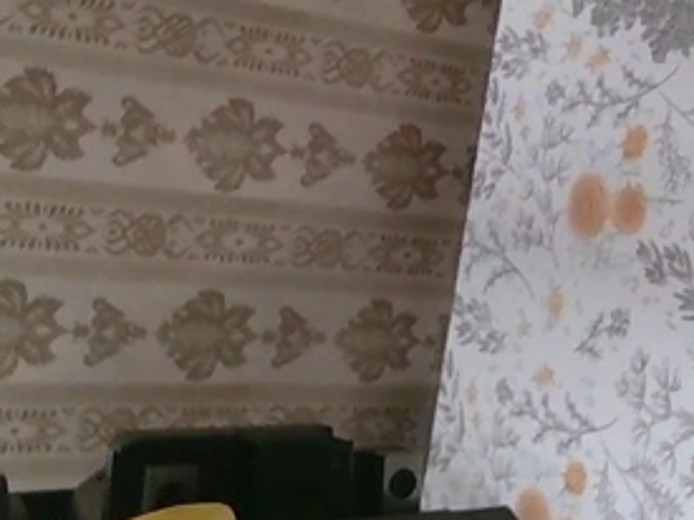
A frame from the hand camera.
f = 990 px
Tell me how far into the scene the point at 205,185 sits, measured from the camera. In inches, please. Estimated at 28.8 in.
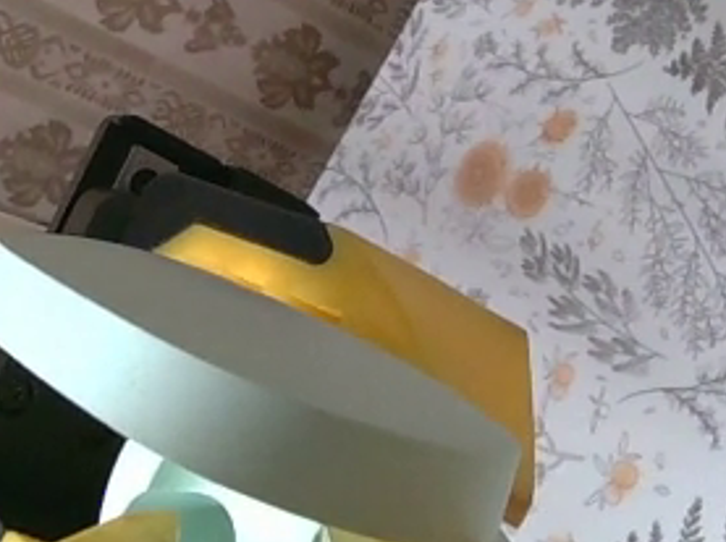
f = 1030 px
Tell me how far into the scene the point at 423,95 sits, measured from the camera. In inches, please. Estimated at 25.8 in.
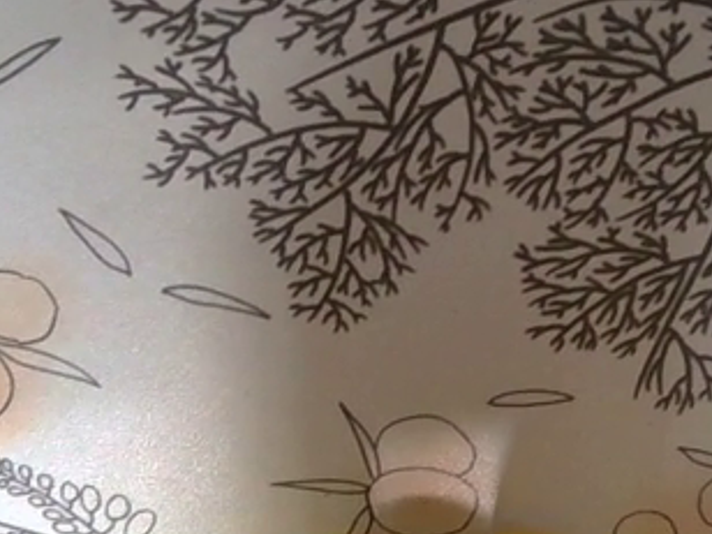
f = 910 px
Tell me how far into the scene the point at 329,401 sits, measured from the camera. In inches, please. Estimated at 3.5 in.
